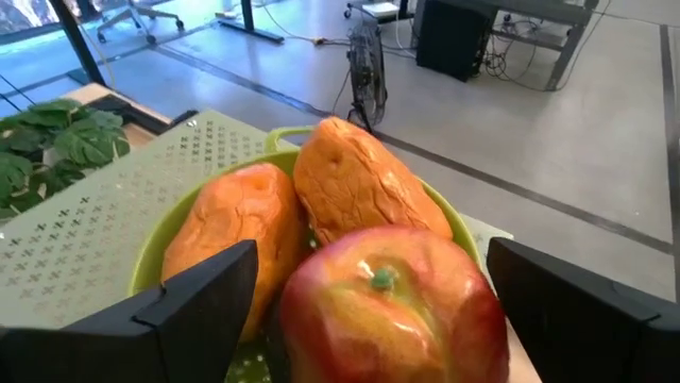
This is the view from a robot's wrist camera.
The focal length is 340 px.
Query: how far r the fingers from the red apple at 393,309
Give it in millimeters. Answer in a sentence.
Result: The red apple at 393,309 lies roughly 28 mm from the fingertips.
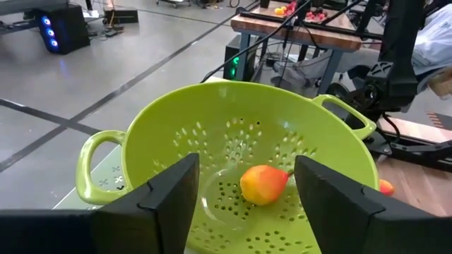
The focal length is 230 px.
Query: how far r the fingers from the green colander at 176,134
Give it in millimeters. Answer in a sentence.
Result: The green colander at 176,134 lies roughly 90 mm from the fingertips.
